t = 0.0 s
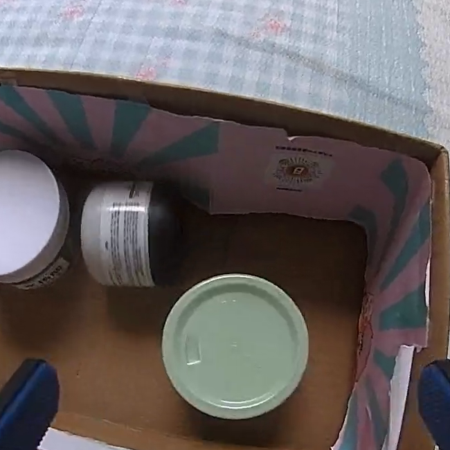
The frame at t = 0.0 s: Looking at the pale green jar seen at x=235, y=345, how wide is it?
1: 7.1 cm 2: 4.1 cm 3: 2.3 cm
1

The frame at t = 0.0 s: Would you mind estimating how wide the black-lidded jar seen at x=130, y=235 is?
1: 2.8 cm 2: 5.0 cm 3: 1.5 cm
2

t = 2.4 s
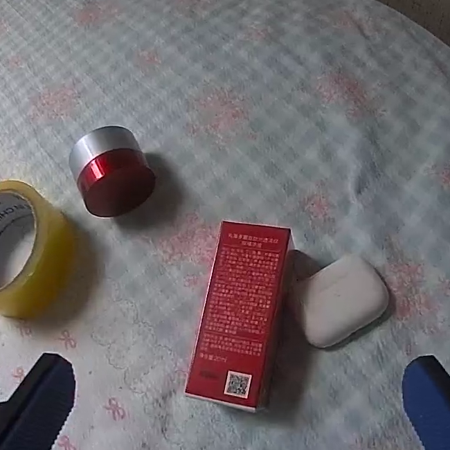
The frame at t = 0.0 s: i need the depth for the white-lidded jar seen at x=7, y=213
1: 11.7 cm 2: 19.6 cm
2

